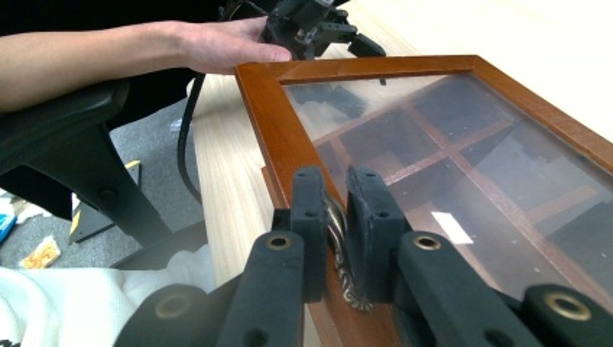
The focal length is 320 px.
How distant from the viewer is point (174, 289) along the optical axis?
0.06 meters

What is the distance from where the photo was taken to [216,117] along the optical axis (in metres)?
0.42

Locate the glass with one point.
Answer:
(470, 166)

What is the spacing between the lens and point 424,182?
0.18 m

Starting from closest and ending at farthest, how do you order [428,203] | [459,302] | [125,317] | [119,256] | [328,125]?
[459,302]
[428,203]
[328,125]
[125,317]
[119,256]

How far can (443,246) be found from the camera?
70 millimetres

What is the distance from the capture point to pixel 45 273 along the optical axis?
0.38 m

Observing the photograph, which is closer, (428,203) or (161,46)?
(428,203)

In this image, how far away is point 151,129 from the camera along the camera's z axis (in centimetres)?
178.4

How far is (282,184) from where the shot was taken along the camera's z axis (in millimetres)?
157

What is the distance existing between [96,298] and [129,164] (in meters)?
1.50

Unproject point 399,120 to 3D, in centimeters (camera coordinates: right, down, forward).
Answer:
(6.6, -3.7, 22.1)

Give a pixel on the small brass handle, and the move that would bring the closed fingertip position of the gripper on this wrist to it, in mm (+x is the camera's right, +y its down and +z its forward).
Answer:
(339,245), offset (3, 18, -3)

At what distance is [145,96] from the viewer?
1.40m

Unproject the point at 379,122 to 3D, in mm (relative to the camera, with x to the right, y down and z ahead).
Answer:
(51, -35, 217)

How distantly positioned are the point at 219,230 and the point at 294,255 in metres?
0.26

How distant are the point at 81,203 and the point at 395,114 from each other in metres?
1.77

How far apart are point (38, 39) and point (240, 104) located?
22.0cm

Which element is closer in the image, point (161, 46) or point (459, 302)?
point (459, 302)
